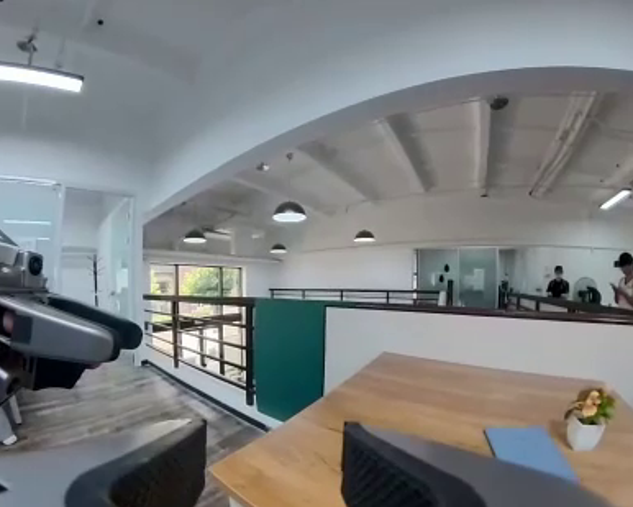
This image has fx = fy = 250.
Input: The surface at column 261, row 442 closer than 0.3 m to the lens? Reply YES or NO.
Output: NO
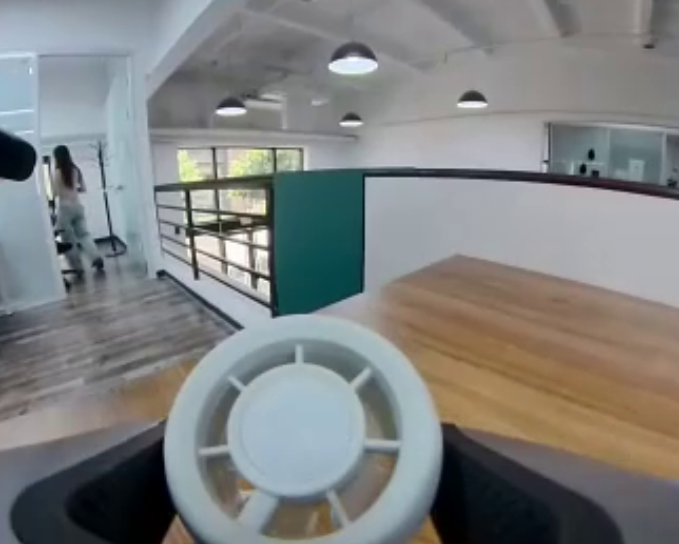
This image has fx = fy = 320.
Input: The surface at column 370, row 24 closer than 10 m to the lens? Reply YES or NO.
Output: YES
